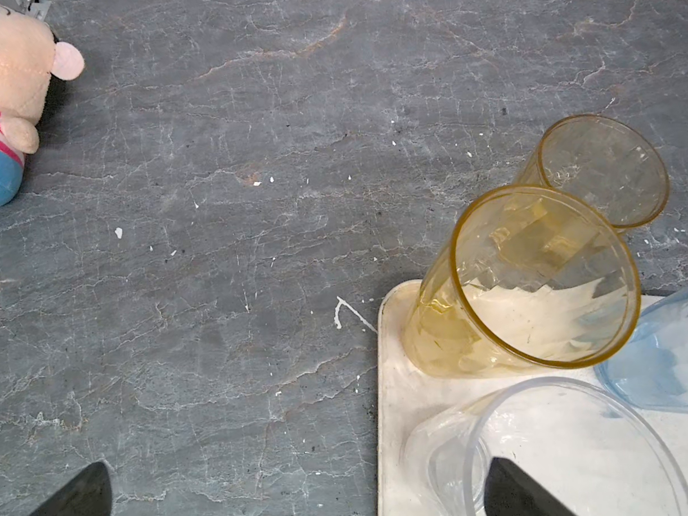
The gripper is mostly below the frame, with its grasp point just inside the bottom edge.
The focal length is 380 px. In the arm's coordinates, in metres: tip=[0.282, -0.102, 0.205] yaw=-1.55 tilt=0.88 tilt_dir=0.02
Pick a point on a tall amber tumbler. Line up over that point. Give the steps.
Tall amber tumbler: at (590, 158)
Going straight down, the gripper lands at: (294, 464)
Error right in the image ≈ 0.217 m
Error up in the image ≈ 0.191 m
Image right, in the arm's axes = (cos(yaw), sin(yaw)) = (cos(-1.55), sin(-1.55)) = (0.021, -1.000)
Image up, in the arm's axes = (-sin(yaw), cos(yaw)) = (1.000, 0.021)
Move = error right · image right + error up · image up = 0.217 · (0.021, -1.000) + 0.191 · (1.000, 0.021) = (0.196, -0.213) m
Goal = tip + move = (0.282, -0.102) + (0.196, -0.213) = (0.478, -0.315) m
Distance to move = √(0.196² + (-0.213)²) = 0.289 m
Lined up already (within 0.02 m)? 0.289 ≥ 0.02, so no
